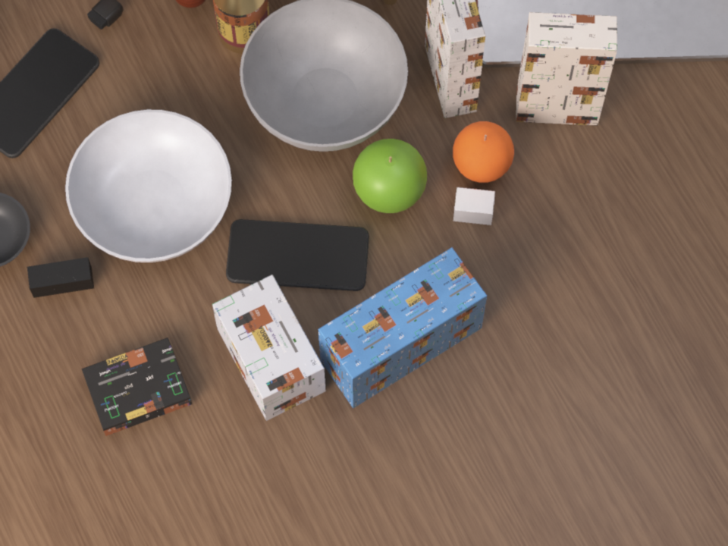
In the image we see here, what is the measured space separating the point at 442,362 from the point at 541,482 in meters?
0.166

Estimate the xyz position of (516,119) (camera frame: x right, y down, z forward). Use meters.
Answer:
(0.170, -0.172, 2.114)

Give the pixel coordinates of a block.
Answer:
(474, 205)

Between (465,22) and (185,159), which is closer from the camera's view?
(465,22)

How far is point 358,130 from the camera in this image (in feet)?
6.879

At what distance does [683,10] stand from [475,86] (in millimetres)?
276

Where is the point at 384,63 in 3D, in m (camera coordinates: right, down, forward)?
(0.023, -0.234, 2.110)

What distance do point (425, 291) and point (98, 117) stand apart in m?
0.448

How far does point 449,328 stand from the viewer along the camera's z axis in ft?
6.407

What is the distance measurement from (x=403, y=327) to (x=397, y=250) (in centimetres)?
16.1

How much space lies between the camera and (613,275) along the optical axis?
2047 millimetres

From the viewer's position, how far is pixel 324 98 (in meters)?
2.122

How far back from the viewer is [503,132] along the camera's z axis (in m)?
2.052

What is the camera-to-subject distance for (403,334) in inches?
75.46

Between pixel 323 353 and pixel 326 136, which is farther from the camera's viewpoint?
pixel 326 136

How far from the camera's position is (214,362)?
201.2cm

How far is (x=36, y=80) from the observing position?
212.5 centimetres
